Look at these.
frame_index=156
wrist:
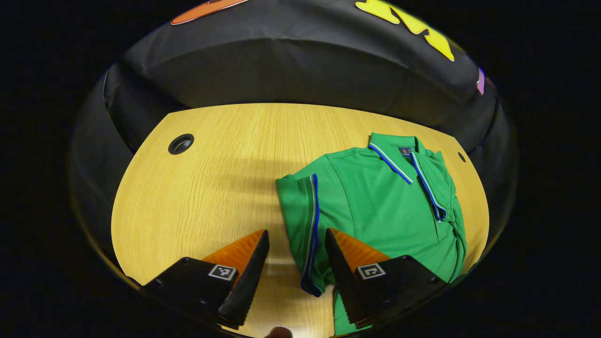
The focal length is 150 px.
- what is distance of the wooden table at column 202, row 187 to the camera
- Close to 17.6 centimetres.
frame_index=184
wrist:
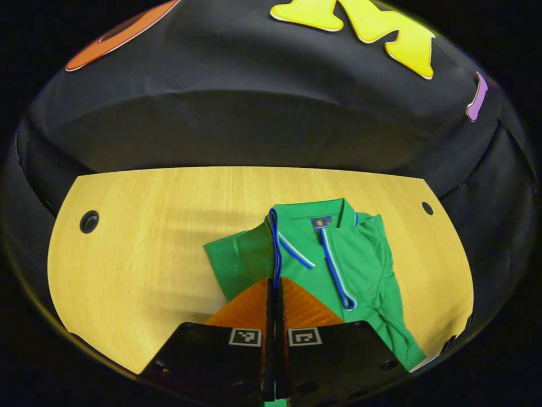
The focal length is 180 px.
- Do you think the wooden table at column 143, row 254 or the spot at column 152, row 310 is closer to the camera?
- The spot at column 152, row 310 is the nearer one.
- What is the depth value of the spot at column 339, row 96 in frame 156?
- The spot at column 339, row 96 in frame 156 sits about 28.4 centimetres away.
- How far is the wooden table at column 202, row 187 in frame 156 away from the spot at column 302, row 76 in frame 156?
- They're about 28.4 centimetres apart.
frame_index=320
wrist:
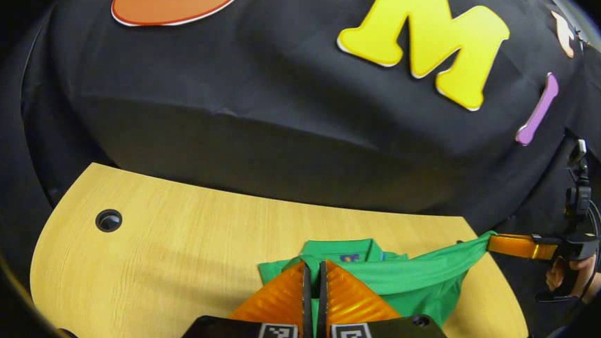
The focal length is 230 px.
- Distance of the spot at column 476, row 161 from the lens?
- That's 45.2 centimetres.
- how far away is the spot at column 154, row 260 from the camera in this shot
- I'd estimate 24.9 centimetres.
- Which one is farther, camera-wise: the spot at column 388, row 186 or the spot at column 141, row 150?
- Looks like the spot at column 388, row 186.
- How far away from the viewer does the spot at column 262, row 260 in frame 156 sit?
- Roughly 10.6 centimetres.
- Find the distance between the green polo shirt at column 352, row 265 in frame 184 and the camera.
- Its depth is about 22.9 centimetres.
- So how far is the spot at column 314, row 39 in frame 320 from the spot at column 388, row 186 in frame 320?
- Around 37.3 centimetres, point to point.
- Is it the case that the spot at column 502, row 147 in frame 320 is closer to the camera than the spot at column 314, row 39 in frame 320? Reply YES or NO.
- NO
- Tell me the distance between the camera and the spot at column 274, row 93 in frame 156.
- About 27.3 centimetres.
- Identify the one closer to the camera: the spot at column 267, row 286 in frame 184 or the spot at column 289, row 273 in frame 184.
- The spot at column 267, row 286 in frame 184 is closer.
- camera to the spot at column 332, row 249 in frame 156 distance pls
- 10.6 centimetres, roughly.
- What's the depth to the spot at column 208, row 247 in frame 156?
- About 13.4 centimetres.
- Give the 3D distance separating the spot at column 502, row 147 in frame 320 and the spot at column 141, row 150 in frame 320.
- Close to 86.7 centimetres.
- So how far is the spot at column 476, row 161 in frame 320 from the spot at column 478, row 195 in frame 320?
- It comes to 21.4 centimetres.
